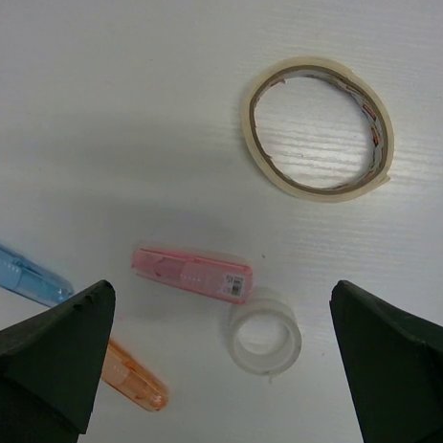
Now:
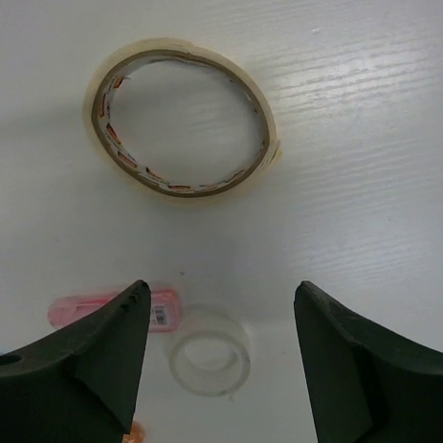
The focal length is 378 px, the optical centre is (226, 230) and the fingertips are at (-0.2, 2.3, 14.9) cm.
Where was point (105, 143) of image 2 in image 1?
[253, 124]
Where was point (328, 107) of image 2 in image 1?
[430, 156]
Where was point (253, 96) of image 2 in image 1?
[383, 127]
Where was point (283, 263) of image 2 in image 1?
[351, 271]
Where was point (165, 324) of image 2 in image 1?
[238, 296]
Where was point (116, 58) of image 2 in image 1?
[289, 63]
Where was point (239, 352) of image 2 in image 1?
[293, 337]
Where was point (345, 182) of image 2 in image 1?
[424, 219]
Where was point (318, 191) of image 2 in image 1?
[401, 220]
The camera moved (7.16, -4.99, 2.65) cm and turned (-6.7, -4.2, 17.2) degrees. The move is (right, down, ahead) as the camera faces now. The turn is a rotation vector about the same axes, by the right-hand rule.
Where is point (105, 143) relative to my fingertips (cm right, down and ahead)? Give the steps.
Match in image 1: (253, 124)
Lens distortion: small
With the camera's turn undone = (253, 124) rotated by (6.7, 4.2, -17.2) degrees = (241, 67)
Disparity in x = 241 - 105 = 136 px
Pixels from centre = 241 - 226 = 15 px
Depth = (focal length · move right - pixels from centre · move ahead) / disparity = (378 · 7.16 - 15 · 2.65) / 136 = (2706.48 - 39.75) / 136 = 2666.73 / 136 = 19.6 cm
Right of the camera = (x - centre x) · depth / focal length = (105 - 226) · 19.6 / 378 = -6.3 cm
Down from the camera = (y - centre y) · depth / focal length = (143 - 230) · 19.6 / 378 = -4.5 cm
From the fingertips = (right, down, depth) - fingertips = (-6.3, -4.5, 19.6) - (-0.2, 2.3, 14.9) = (-6.1, -6.8, 4.7) cm
Between the fingers? no
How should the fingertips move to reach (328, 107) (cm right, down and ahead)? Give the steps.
Match in image 1: (430, 156)
Lens distortion: small
With the camera's turn undone = (430, 156) rotated by (6.7, 4.2, -17.2) degrees = (435, 38)
Disparity in x = 435 - 328 = 107 px
Pixels from centre = 435 - 226 = 209 px
Depth = (focal length · move right - pixels from centre · move ahead) / disparity = (378 · 7.16 - 209 · 2.65) / 107 = (2706.48 - 553.85) / 107 = 2152.63 / 107 = 20.1 cm
Right of the camera = (x - centre x) · depth / focal length = (328 - 226) · 20.1 / 378 = 5.4 cm
Down from the camera = (y - centre y) · depth / focal length = (107 - 230) · 20.1 / 378 = -6.5 cm
From the fingertips = (right, down, depth) - fingertips = (5.4, -6.5, 20.1) - (-0.2, 2.3, 14.9) = (5.6, -8.8, 5.2) cm
Between the fingers? no
